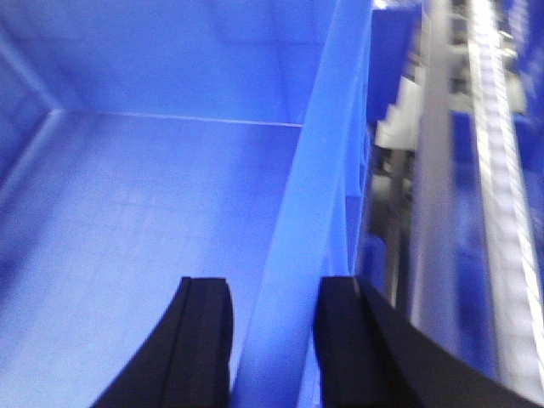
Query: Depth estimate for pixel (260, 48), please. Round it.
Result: 28 cm
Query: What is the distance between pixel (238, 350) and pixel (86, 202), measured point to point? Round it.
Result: 16 cm
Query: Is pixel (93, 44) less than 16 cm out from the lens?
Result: no
